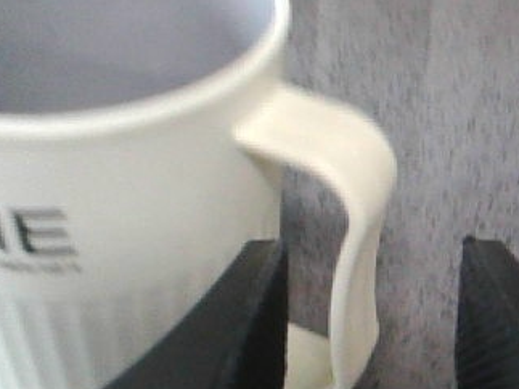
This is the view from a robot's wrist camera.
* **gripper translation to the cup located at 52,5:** left 8.0cm, up 2.7cm and forward 8.9cm
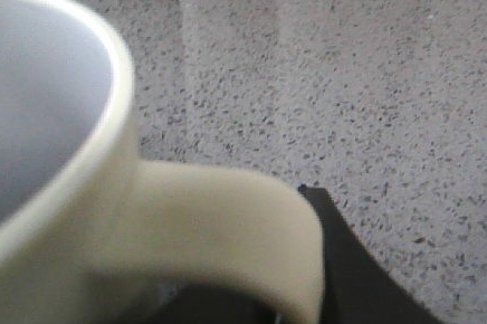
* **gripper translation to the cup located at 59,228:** left 2.9cm, up 3.3cm and back 4.3cm
